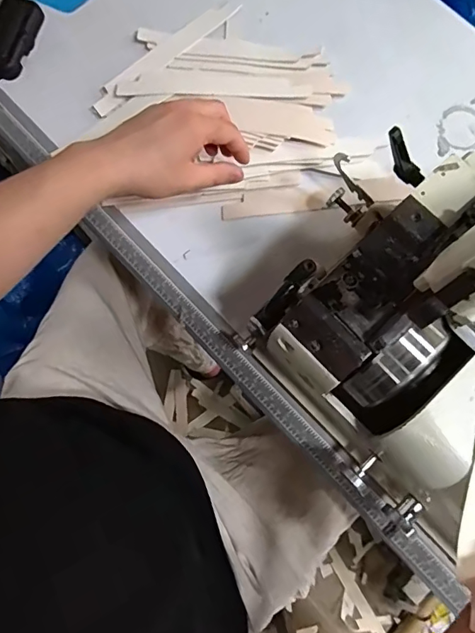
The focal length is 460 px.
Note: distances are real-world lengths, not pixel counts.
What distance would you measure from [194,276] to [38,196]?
0.19m

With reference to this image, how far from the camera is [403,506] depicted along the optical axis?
0.42 metres

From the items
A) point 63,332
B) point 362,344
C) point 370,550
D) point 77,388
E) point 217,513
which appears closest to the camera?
point 362,344

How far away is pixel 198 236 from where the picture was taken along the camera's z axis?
538 millimetres

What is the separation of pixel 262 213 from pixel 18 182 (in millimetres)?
259

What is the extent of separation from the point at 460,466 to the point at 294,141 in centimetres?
38.1

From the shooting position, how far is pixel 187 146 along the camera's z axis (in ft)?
1.39

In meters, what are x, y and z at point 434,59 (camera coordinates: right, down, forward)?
(0.247, -0.322, 0.577)

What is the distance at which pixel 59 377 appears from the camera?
59.0 cm

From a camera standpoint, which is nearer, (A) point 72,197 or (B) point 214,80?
(A) point 72,197

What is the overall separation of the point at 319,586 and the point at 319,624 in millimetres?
79

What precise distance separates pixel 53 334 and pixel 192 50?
40.7 cm

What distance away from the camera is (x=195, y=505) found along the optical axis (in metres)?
0.50

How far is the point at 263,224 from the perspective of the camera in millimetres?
539

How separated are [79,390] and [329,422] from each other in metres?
0.31

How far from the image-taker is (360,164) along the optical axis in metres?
0.54

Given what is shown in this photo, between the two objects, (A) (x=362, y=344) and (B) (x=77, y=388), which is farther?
(B) (x=77, y=388)

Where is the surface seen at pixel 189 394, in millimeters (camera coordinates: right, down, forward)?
(-122, 201, 1191)

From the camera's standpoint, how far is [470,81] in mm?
557

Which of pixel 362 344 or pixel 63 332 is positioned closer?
pixel 362 344

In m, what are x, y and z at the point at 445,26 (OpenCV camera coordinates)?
(0.259, -0.361, 0.574)

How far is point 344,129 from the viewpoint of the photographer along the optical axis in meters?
0.56

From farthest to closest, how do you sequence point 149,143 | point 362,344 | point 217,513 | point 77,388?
point 77,388
point 217,513
point 149,143
point 362,344
